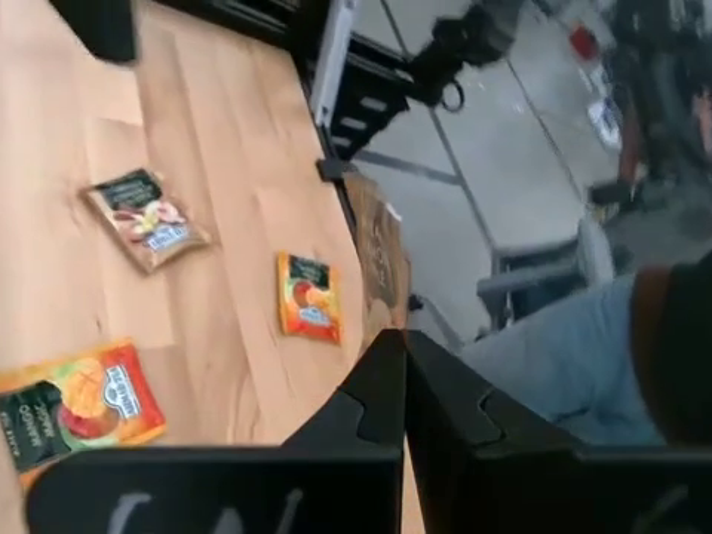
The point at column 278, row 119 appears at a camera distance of 0.51 m.
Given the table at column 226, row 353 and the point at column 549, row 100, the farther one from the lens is the point at column 549, row 100.
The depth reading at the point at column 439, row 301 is 1.98 m.
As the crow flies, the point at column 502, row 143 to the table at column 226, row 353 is 3.20 m.
